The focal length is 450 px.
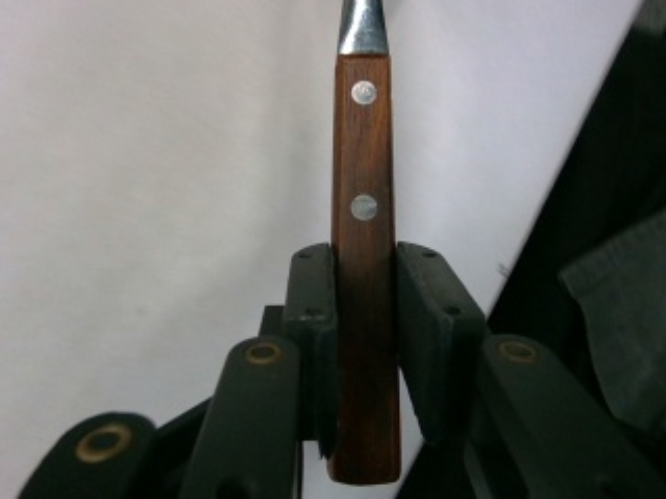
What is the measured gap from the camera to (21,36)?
0.461 ft

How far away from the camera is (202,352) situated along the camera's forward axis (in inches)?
5.12

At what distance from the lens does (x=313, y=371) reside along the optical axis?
71mm

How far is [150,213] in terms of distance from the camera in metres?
0.135

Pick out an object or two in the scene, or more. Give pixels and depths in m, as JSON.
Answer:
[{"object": "handle", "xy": [361, 250], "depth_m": 0.088}]

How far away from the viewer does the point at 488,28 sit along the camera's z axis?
151 millimetres

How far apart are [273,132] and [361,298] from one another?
0.074 m

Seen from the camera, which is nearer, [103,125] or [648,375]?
[103,125]

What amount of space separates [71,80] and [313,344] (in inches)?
4.91

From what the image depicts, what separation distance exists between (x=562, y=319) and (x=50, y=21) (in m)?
0.220

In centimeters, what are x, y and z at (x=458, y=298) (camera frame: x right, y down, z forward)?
(2.1, 0.8, 7.6)

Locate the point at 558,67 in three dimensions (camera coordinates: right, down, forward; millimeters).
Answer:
(75, -61, 151)

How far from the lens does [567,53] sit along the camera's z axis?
0.152 metres

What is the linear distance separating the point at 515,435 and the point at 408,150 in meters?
0.102

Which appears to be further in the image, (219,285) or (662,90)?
(662,90)

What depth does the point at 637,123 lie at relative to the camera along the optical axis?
0.228 metres

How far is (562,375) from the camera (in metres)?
0.064

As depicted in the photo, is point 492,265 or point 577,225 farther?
point 577,225
